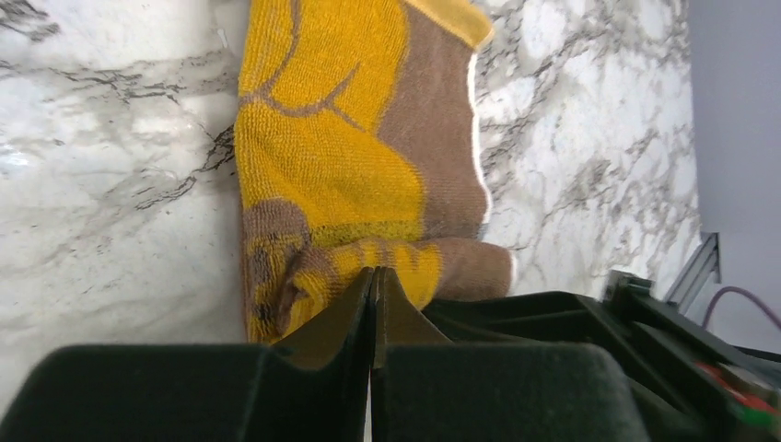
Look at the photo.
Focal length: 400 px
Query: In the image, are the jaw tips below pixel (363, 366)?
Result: No.
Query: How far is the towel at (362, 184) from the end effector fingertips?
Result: 4.2 cm.
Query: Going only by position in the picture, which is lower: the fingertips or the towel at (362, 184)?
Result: The fingertips.
